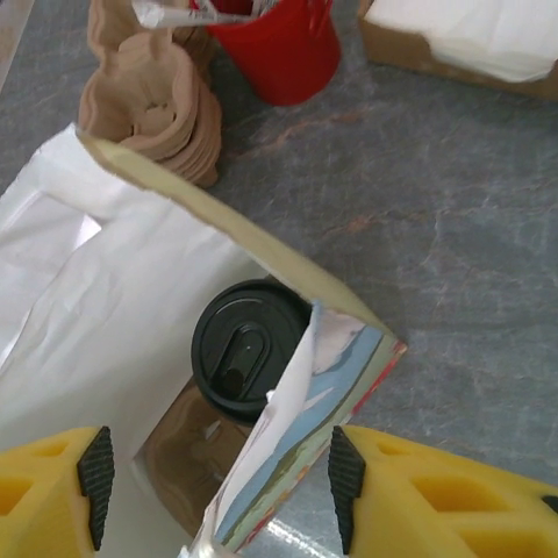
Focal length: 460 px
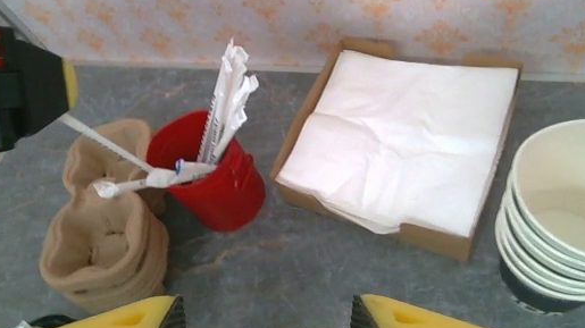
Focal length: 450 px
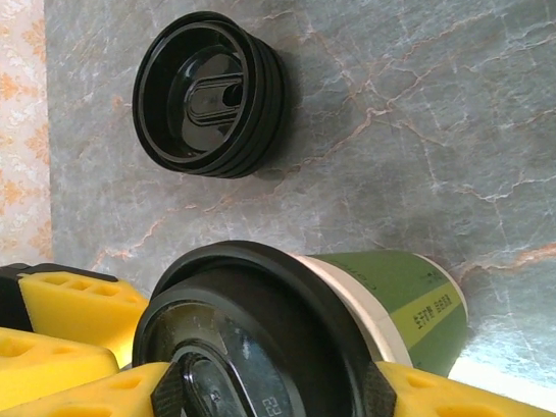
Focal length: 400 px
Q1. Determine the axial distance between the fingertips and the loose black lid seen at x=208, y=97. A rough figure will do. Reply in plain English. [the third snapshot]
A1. 18 centimetres more.

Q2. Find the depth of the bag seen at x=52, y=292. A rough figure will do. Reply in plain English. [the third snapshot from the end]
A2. About 22 centimetres.

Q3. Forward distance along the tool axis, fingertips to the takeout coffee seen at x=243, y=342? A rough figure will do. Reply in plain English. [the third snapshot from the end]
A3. 16 centimetres ahead.

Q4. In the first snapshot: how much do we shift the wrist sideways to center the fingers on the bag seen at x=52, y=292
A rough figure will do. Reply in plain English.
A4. Estimate: 8 centimetres left.

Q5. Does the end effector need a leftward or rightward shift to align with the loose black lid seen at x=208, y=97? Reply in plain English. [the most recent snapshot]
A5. Left, no doubt.

